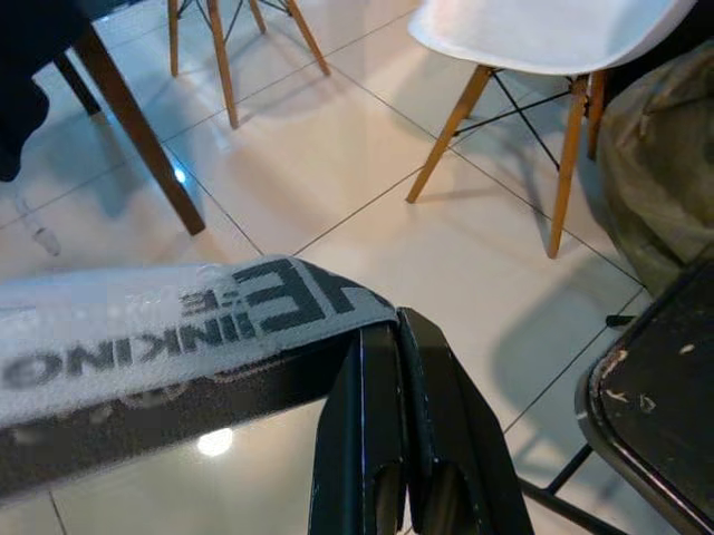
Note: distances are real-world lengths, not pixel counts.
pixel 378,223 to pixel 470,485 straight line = 0.924 m
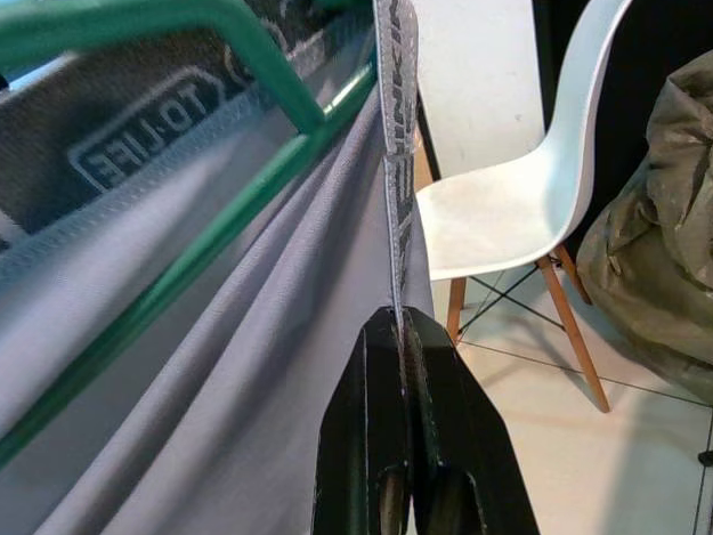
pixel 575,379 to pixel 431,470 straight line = 1.005 m
